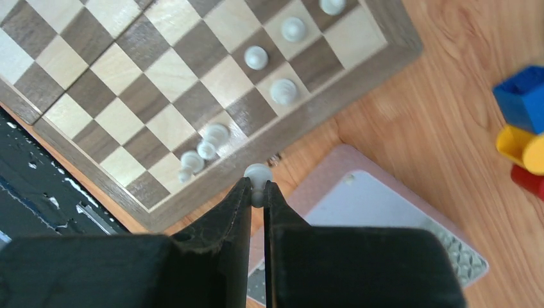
| farthest of the point at 512,289 and the point at 139,98 | The point at 512,289. |
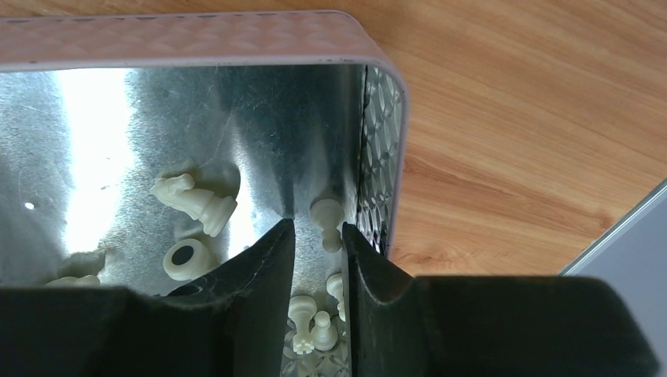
| farthest of the point at 68,312 and the point at 266,121 | The point at 266,121. |
